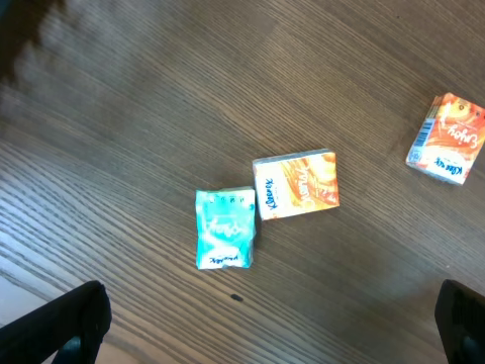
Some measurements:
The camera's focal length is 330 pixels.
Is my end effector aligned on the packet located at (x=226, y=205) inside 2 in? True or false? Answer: False
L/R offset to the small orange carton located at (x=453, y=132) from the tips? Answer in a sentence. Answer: Measured left/right from the fingertips, the small orange carton located at (x=453, y=132) sits 6.5 in right.
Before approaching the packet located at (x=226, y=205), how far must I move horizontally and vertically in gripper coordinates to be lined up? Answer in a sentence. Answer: In the end effector's frame, pointing the fingers straight at the packet located at (x=226, y=205) calls for a shift of 1.5 in left and 2.6 in down.
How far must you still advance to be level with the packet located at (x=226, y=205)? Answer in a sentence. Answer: Along where the gripper points, the separation between its tips and the packet located at (x=226, y=205) is 6.6 in.
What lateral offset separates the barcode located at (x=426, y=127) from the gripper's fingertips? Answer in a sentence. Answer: The TCP must translate sideways to align with the barcode located at (x=426, y=127), by 5.8 in right.
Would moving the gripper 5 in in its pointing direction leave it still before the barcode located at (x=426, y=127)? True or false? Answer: True
